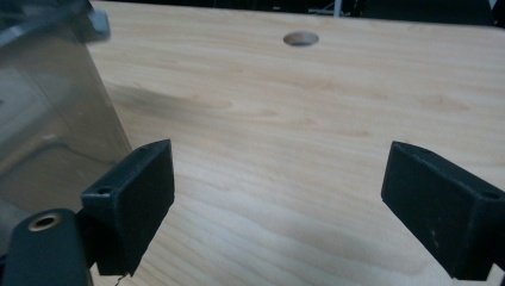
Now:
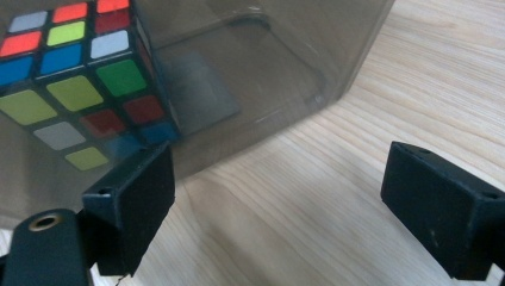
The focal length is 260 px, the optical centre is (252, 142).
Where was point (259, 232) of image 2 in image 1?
out of view
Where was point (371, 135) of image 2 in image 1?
hidden
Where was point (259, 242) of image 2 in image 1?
out of view
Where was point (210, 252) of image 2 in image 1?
out of view
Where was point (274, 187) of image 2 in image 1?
hidden
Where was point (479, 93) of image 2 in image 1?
[195, 144]
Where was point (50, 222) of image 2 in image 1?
on the gripper
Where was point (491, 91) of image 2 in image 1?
[203, 140]
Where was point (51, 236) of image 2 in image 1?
on the gripper
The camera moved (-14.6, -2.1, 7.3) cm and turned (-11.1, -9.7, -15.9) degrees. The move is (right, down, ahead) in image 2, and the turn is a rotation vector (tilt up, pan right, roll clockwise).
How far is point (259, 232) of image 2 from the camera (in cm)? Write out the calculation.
In image 1: out of view, so can't triangulate
Depth by eye ~ 11.9 cm
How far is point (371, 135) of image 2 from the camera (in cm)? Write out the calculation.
In image 1: hidden, so can't triangulate
Depth by eye ~ 14.7 cm
